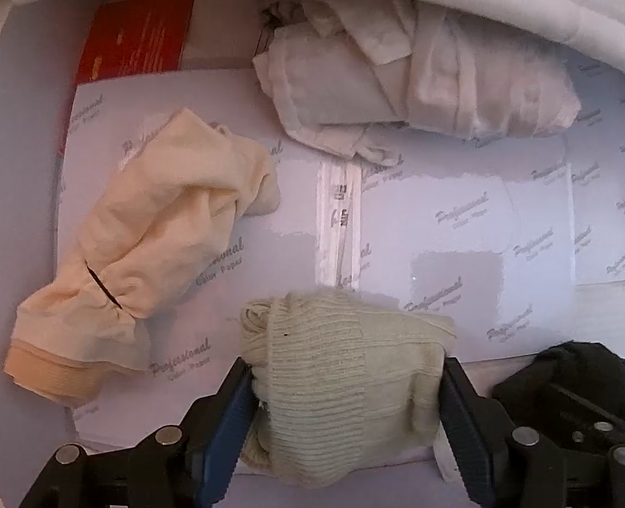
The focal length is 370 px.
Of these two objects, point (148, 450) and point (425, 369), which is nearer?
point (148, 450)

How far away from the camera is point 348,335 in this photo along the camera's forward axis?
0.099m

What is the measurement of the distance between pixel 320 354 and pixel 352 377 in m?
0.011

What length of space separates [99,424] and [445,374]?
0.535 feet

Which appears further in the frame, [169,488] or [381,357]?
[381,357]

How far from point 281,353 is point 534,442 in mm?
68

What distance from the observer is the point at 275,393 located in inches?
3.67

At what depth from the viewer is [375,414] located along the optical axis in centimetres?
9.7

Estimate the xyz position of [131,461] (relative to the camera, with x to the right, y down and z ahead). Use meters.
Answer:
(-0.040, 0.044, 0.063)

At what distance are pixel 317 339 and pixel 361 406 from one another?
23 mm

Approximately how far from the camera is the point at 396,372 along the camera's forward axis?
9.8cm

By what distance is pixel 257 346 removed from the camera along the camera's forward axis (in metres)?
0.099

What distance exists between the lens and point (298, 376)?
0.094 metres

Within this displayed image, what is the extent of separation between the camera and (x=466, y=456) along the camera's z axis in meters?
0.073

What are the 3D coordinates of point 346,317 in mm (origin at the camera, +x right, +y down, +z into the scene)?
(9, 18, 102)

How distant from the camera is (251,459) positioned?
0.338 ft

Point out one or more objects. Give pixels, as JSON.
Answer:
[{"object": "red box", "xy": [135, 37]}, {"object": "white drawer", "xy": [473, 220]}, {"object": "pale rolled cloth", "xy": [413, 84]}]
